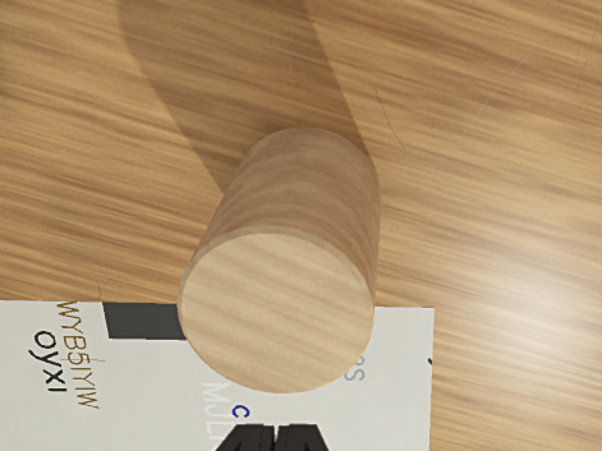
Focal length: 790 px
> How far off is the point at (5,145) from the hand's fingertips?
Approximately 0.128m.
> In this image, how far are the gripper's fingertips from the cylinder?
About 0.037m.
> right of the claw: the point at (223,279)?
No.
> The gripper needs to line up with the sheet of paper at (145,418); what side-to-side move does that take?
From here, 0.057m to the left.
> I'm the arm. In my wrist camera, how far is the point at (223,279) above or below where I'm pointing?
Go 0.010m up.
